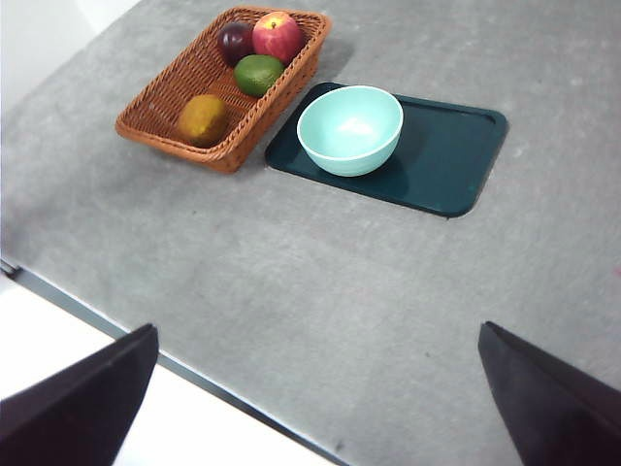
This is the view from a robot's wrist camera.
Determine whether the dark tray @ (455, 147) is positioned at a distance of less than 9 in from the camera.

No.

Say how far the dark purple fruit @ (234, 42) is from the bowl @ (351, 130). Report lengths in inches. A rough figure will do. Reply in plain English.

The 3D distance between the dark purple fruit @ (234, 42) and the bowl @ (351, 130) comes to 9 in.

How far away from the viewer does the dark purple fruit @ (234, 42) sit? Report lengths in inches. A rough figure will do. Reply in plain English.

From the viewpoint of this photo, the dark purple fruit @ (234, 42) is 25 in away.

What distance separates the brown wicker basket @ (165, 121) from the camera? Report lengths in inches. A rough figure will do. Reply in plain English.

Measured from the camera, the brown wicker basket @ (165, 121) is 24 in away.

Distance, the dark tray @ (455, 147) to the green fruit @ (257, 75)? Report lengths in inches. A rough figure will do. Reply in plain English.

The estimated distance from the green fruit @ (257, 75) to the dark tray @ (455, 147) is 11 in.

